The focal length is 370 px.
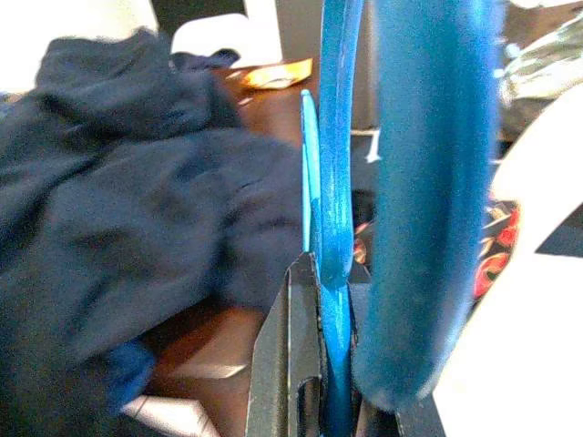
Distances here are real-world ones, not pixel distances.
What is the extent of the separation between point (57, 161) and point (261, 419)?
0.982 ft

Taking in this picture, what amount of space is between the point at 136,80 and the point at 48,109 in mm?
78

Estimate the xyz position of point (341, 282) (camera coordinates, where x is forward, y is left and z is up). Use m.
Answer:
(0.072, -0.010, -0.013)

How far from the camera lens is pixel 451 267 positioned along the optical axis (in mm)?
51

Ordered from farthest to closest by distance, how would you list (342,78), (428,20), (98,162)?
(98,162)
(342,78)
(428,20)

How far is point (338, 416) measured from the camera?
0.216 feet

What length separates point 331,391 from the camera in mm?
66

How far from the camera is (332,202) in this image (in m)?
0.071

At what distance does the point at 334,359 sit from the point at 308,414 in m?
0.010

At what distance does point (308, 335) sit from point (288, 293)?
0.039ft

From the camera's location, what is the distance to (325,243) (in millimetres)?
70

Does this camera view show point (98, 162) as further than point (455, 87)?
Yes

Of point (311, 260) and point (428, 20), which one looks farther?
point (311, 260)

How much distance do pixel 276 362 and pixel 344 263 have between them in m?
0.022

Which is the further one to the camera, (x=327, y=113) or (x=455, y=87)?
(x=327, y=113)

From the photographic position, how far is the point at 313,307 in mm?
76

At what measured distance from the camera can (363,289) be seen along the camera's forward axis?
0.252ft

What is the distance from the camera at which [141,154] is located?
303 millimetres

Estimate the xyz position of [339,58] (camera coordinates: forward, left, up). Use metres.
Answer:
(0.075, -0.010, 0.032)

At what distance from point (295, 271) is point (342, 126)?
0.034 metres

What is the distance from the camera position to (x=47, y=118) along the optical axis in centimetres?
30.0

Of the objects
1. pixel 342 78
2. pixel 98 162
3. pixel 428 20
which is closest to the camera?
pixel 428 20

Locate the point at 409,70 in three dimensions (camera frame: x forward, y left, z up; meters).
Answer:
(0.047, -0.015, 0.018)
